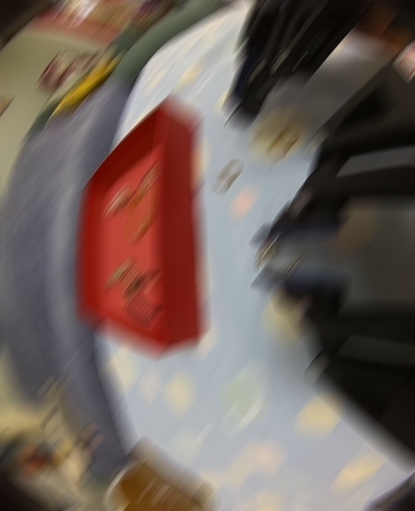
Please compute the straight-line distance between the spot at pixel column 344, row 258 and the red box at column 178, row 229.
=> 126 millimeters.
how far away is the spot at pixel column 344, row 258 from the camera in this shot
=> 106 millimeters.
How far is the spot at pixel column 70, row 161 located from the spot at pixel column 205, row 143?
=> 1010 millimeters.
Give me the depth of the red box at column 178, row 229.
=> 161 millimeters.
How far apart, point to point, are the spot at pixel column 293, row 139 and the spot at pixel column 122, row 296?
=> 286 millimeters.
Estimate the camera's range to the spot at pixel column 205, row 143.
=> 189 millimeters.
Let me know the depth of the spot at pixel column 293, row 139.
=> 131 millimeters.
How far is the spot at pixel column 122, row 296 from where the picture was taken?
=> 267 millimeters.
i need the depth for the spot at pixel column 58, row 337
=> 710 millimeters.
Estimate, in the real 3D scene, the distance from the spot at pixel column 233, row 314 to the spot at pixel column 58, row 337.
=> 1054 millimeters.
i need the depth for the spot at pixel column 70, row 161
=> 752 millimeters.
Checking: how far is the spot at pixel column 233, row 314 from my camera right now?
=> 153 millimeters.
